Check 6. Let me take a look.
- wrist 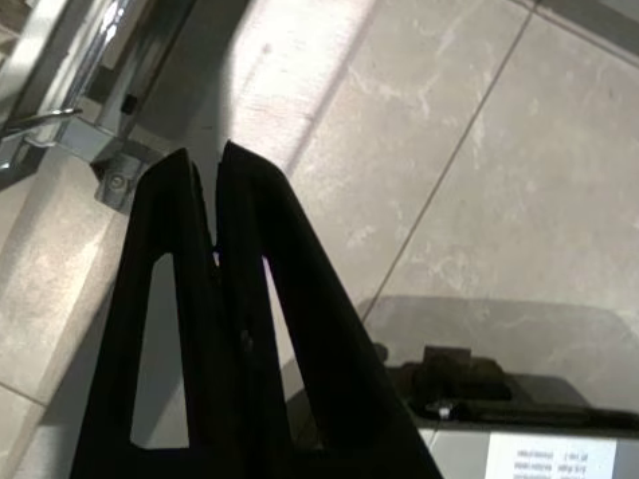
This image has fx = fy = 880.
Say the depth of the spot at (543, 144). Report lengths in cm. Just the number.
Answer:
97.9
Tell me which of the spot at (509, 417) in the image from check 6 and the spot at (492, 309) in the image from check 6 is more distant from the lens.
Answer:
spot at (492, 309) in the image from check 6
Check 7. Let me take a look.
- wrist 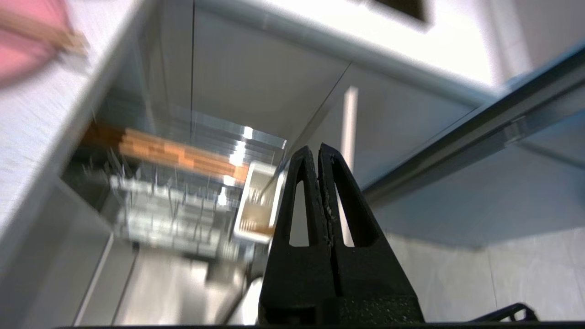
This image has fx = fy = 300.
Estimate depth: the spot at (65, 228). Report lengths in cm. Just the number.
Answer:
44.2
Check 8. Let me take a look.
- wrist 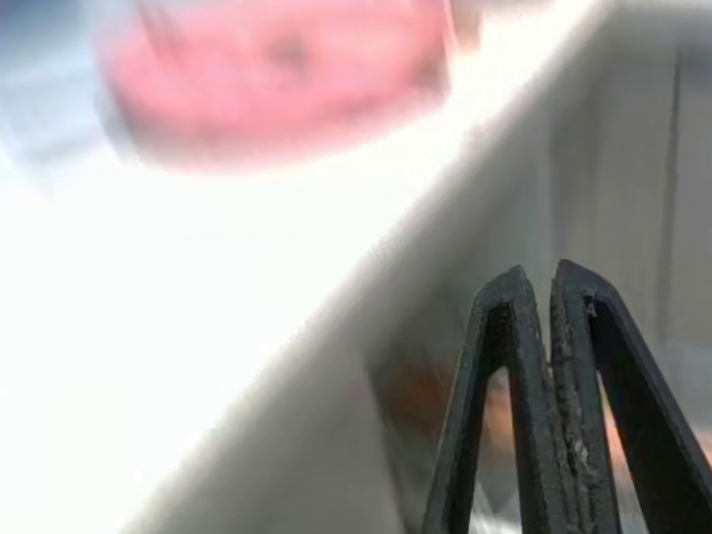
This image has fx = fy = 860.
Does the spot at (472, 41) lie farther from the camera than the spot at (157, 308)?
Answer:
yes
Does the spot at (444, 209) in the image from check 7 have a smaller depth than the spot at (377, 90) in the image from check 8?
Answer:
no
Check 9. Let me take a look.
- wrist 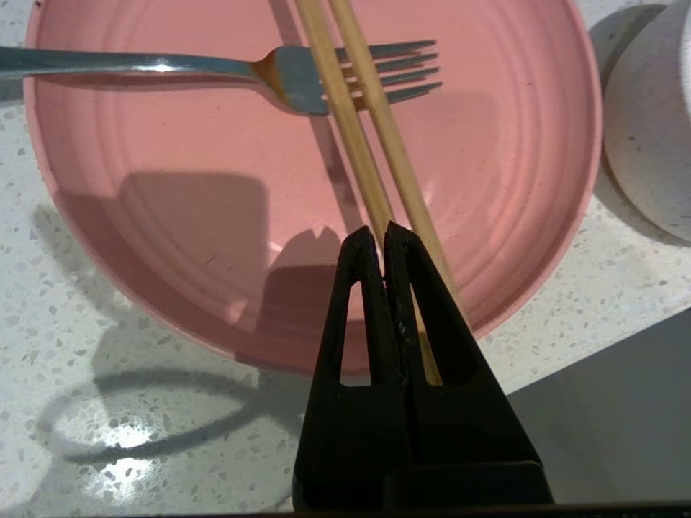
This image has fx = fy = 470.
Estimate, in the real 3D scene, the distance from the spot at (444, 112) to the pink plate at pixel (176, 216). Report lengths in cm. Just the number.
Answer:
11.3
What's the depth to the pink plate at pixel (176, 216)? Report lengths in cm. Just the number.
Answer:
17.3
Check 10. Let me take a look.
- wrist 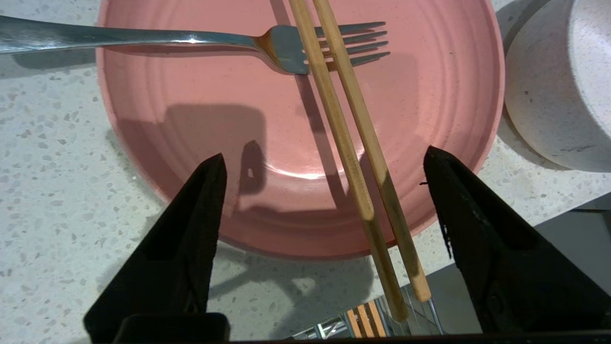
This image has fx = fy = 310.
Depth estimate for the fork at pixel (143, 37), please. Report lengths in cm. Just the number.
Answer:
14.4
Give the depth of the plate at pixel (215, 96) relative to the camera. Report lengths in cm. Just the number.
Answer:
16.8
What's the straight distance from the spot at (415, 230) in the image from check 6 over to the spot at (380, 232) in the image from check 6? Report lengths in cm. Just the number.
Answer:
3.7
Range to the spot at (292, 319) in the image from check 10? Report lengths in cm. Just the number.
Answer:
17.5
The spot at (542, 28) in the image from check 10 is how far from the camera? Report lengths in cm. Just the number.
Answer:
15.8
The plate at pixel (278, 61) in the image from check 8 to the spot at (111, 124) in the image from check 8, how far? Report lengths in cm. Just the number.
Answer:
10.1
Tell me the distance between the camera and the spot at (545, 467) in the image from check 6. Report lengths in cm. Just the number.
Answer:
75.2
